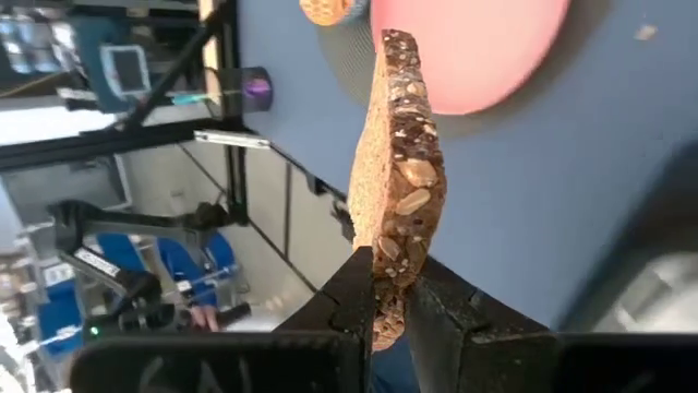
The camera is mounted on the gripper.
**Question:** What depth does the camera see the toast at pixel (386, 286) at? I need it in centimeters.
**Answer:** 9.0 centimeters or so.

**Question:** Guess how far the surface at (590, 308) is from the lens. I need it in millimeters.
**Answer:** It's 324 millimeters away.

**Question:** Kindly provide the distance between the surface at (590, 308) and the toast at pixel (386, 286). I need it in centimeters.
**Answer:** Just about 32.7 centimeters.

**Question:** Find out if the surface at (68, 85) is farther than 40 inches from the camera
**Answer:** Yep

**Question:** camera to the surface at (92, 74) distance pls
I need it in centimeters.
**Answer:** Roughly 224.1 centimeters from the viewpoint.

